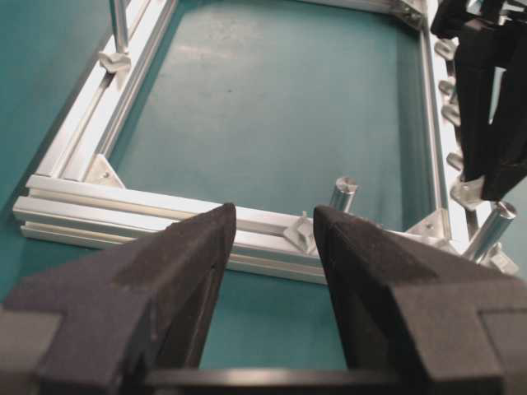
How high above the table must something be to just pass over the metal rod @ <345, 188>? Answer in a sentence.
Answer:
It reaches 8.0 centimeters.
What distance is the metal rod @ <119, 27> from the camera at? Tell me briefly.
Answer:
40.6 centimeters or so.
